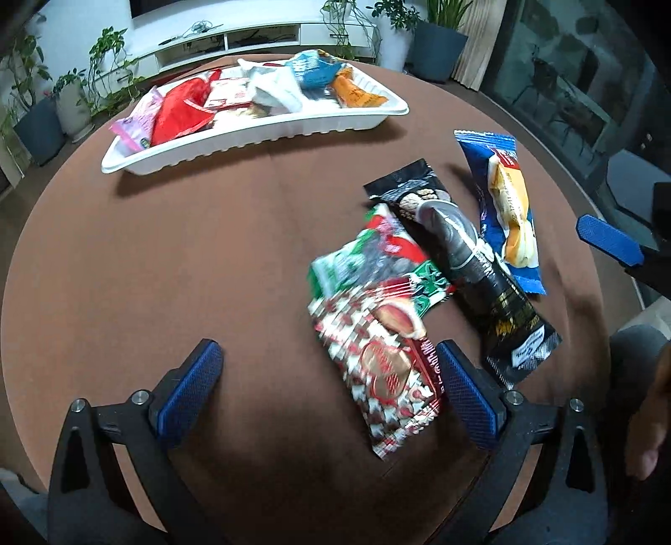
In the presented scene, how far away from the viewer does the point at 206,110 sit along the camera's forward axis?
6.68 inches

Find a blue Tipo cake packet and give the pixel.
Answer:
(503, 206)

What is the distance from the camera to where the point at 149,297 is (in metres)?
0.120

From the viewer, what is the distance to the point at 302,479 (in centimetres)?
9.3

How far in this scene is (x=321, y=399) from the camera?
11.3cm

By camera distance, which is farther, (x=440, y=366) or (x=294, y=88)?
(x=294, y=88)

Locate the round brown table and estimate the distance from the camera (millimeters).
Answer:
[167,260], 132 millimeters

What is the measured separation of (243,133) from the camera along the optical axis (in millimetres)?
168

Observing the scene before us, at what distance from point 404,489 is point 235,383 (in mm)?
101

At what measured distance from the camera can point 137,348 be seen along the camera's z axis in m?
0.106

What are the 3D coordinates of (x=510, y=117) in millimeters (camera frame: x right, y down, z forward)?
(1539, -1314, 1515)

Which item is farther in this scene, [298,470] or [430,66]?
[430,66]

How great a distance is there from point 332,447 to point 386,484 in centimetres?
3.5

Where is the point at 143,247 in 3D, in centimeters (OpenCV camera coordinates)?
(-11.9, -1.5, 13.4)

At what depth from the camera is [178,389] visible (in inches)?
2.82

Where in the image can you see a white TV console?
[226, 33]

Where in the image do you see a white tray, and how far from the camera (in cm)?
[251,134], 17.1 cm

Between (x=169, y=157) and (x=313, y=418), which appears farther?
(x=169, y=157)

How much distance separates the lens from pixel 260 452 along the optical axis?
9.7 cm

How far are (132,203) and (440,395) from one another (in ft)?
0.762

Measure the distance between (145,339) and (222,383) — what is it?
0.049 meters

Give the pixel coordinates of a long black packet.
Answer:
(466, 268)

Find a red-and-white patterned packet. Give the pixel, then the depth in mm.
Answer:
(377,369), 105 mm
